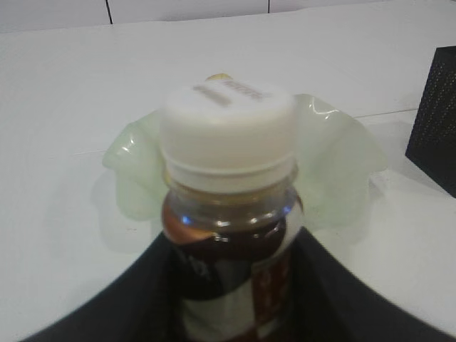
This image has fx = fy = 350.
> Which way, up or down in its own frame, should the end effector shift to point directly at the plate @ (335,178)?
Down.
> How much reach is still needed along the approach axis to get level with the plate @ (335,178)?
Approx. 16.9 cm.
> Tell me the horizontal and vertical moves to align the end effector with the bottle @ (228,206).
0.2 cm left / 2.9 cm up.
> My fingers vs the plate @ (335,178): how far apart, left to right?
8.7 cm right.
